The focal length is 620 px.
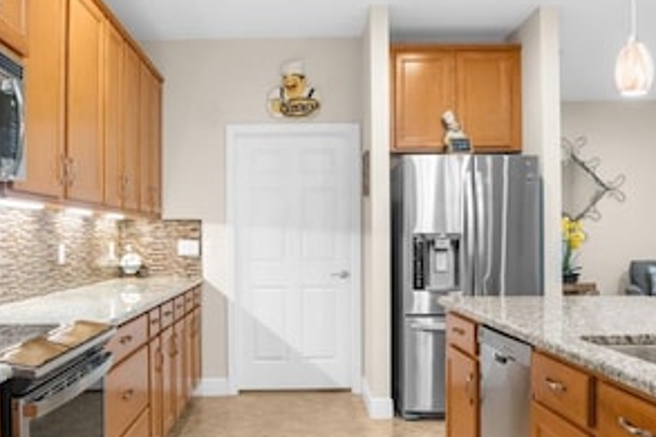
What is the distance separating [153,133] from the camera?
4207mm

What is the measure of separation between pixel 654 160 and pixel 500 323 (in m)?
6.13

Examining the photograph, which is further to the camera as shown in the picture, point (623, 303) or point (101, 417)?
point (623, 303)

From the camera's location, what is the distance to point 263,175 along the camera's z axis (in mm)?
4614

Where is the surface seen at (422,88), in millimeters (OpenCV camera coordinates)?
(647, -922, 4487)

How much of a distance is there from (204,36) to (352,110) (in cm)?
123

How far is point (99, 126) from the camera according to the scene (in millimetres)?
2990

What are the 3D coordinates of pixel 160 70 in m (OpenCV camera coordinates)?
(-1.27, -1.10, 4.55)

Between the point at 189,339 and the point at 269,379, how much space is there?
0.92 m

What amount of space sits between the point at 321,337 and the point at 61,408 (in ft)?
10.2

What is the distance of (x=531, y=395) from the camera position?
1950 mm

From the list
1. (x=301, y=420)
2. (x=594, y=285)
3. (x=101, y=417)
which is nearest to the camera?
(x=101, y=417)

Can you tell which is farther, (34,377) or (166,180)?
(166,180)

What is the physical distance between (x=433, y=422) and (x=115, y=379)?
2.35m

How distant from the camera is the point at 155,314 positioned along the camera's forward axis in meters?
2.98

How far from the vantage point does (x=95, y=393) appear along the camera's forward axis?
1.95 meters

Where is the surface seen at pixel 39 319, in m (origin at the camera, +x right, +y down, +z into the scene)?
(-1.09, 0.38, 2.23)

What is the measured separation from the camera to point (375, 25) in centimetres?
408

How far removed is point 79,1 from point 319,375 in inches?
120

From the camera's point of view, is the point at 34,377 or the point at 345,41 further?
the point at 345,41

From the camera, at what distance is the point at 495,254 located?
409 centimetres

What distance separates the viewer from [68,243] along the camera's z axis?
134 inches

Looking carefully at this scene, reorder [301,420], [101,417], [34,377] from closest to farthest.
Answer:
1. [34,377]
2. [101,417]
3. [301,420]
